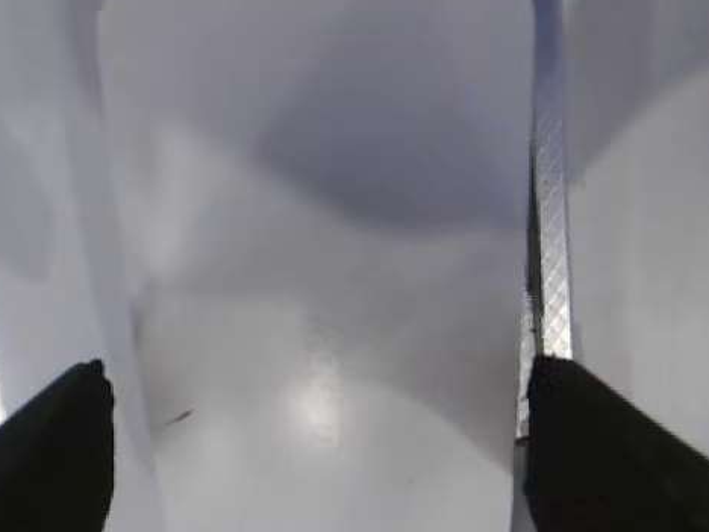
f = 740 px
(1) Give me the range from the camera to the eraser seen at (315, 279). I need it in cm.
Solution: 11
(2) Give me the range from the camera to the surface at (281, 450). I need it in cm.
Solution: 13
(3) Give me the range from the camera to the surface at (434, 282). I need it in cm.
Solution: 11
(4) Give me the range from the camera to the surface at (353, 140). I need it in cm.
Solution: 11
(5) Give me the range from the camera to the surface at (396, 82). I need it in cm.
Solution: 10
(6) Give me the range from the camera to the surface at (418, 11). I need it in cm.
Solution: 10
